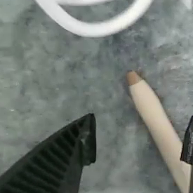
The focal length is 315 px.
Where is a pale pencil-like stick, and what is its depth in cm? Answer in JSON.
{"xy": [154, 114], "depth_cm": 14.7}
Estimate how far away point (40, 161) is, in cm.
10.1
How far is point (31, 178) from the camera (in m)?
0.094
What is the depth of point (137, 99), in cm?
14.7
